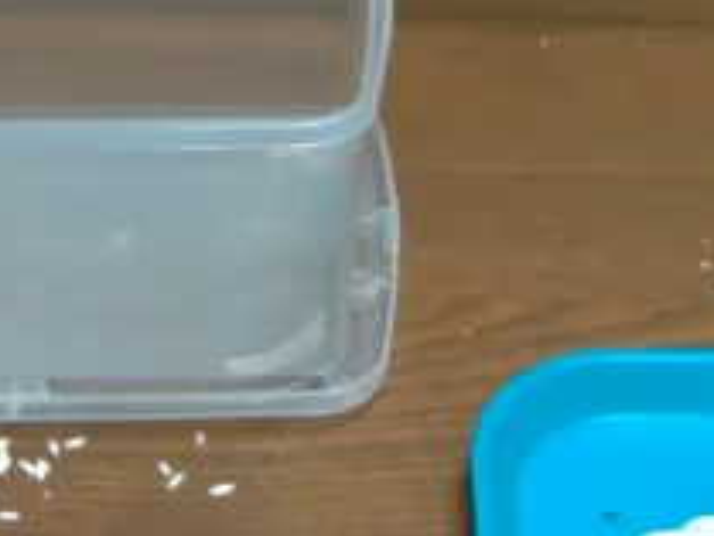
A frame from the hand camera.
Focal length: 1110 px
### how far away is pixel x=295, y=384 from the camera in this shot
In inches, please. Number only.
14.6

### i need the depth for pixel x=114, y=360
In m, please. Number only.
0.363

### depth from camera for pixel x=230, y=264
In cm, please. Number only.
33.8

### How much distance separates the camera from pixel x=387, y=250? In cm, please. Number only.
42.9

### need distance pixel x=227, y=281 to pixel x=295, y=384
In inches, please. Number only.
1.9

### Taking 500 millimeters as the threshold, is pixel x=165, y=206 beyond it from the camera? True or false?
false

